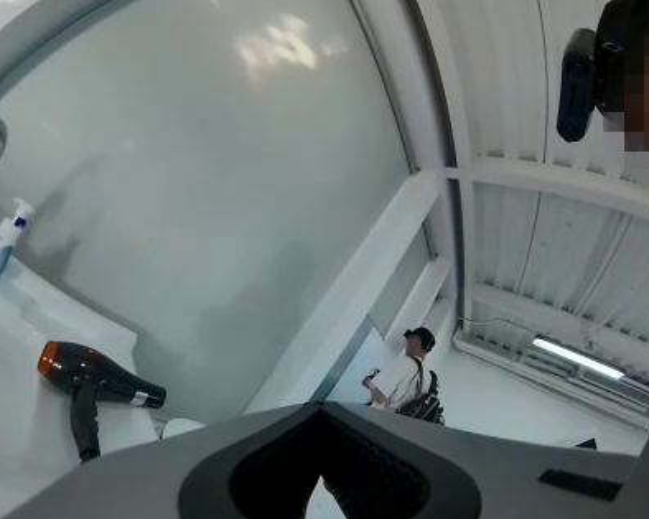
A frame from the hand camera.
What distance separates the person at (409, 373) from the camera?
~155 cm
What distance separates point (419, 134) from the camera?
~166 cm
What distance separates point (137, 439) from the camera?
~31 cm
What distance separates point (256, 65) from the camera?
~84 cm
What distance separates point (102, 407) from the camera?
~32 cm
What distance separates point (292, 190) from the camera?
~112 cm
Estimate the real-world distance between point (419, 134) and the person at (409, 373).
~168 cm
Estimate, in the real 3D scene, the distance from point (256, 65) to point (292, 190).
~54 cm
